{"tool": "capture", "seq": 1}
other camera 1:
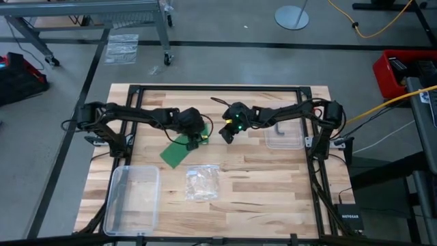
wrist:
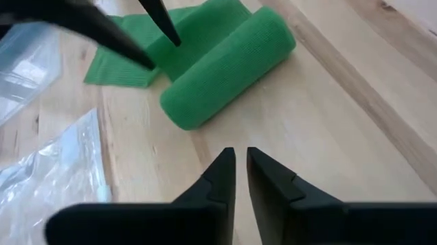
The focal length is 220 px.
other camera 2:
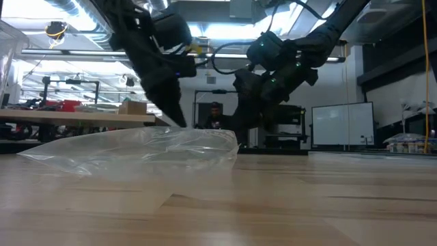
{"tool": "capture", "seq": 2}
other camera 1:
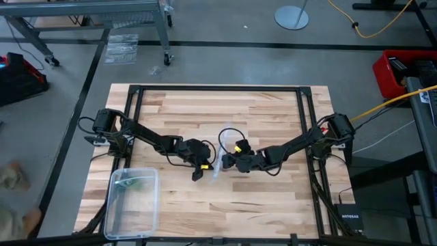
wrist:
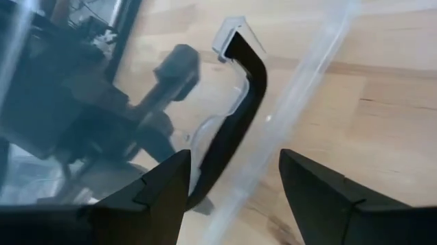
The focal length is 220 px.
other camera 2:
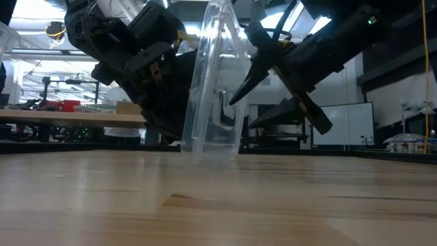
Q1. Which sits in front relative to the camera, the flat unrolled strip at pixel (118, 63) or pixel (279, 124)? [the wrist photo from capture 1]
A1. pixel (279, 124)

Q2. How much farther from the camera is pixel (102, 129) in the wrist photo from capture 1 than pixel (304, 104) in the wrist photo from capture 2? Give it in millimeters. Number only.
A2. 75

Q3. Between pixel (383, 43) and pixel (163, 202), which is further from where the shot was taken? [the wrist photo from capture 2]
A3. pixel (383, 43)

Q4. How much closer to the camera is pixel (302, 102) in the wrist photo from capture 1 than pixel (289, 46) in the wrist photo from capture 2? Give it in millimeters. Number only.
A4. 37

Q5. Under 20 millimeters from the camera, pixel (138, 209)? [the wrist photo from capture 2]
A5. No.

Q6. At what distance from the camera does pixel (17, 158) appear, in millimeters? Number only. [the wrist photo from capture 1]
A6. 312

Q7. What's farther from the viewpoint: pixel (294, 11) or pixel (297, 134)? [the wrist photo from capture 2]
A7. pixel (294, 11)

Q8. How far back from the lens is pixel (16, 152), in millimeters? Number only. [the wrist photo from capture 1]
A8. 318

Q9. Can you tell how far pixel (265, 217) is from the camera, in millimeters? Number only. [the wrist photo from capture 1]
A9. 77

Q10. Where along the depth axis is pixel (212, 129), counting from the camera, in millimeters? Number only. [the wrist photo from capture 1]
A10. 187

